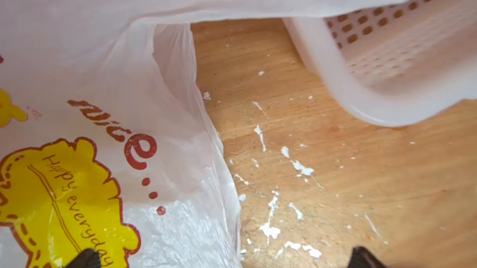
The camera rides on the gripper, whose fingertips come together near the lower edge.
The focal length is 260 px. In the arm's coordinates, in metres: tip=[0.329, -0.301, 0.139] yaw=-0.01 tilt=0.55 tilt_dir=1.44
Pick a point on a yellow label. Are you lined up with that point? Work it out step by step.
Yellow label: pixel (59, 206)
Going straight down, the gripper lands at: (213, 192)
Error right in the image ≈ -0.103 m
Error up in the image ≈ -0.001 m
Image right, in the arm's axes = (cos(yaw), sin(yaw)) = (cos(-0.01), sin(-0.01)) = (1.000, -0.010)
Image up, in the arm's axes = (-sin(yaw), cos(yaw)) = (0.010, 1.000)
Move = error right * image right + error up * image up = -0.103 * (1.000, -0.010) + (-0.001) * (0.010, 1.000) = (-0.103, 0.000) m
New position = tip + move = (0.329, -0.301) + (-0.103, 0.000) = (0.226, -0.301) m
Length of the move = sqrt((-0.103)^2 + 0.000^2) = 0.103 m
Lined up (within 0.02 m)? 0.103 >= 0.02, so no
